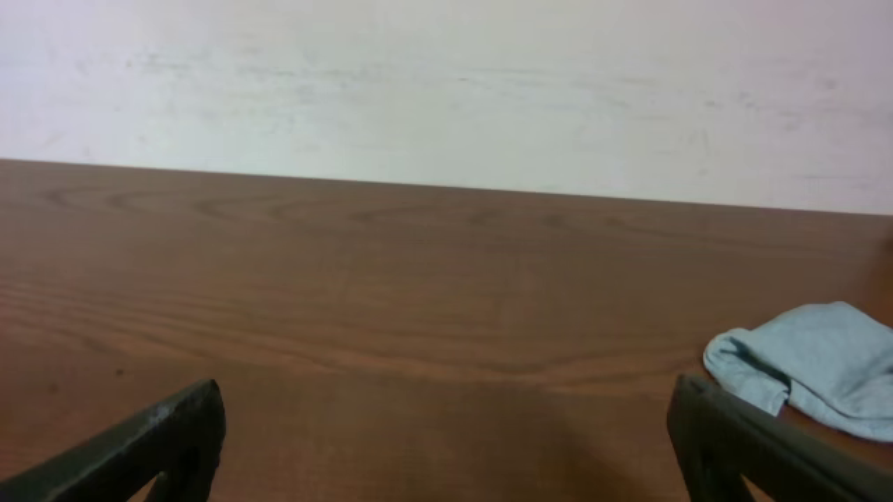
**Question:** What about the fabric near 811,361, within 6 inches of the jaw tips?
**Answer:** No

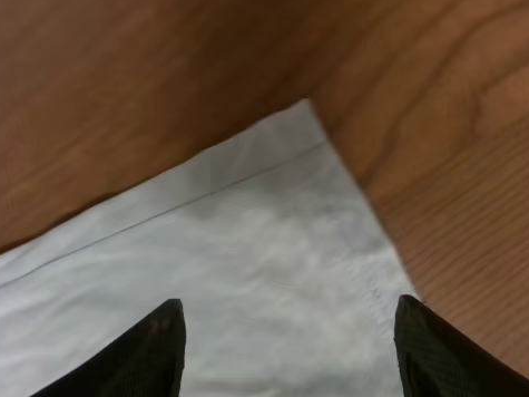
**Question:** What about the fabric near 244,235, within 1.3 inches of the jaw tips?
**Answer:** No

